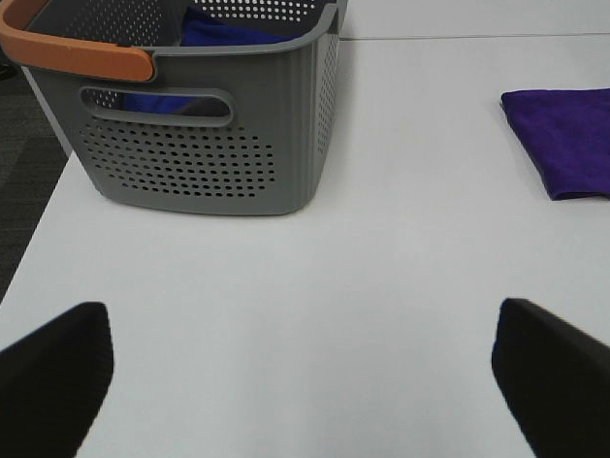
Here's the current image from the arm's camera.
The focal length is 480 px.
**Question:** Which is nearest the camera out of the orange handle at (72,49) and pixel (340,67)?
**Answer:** orange handle at (72,49)

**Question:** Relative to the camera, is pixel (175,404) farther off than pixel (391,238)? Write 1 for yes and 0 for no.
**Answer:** 0

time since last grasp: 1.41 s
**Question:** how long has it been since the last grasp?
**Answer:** 1.41 s

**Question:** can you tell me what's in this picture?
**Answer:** a gray laundry basket with an orange handle and some blue fabric inside sits on a white table, with a folded dark purple cloth off to the right and two black gripper fingers at the bottom.

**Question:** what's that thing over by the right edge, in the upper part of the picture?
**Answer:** a folded dark purple cloth

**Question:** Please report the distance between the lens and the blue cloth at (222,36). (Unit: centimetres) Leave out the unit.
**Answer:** 57.1

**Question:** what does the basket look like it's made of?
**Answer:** plastic

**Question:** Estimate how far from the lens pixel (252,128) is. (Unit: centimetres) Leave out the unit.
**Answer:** 36.7

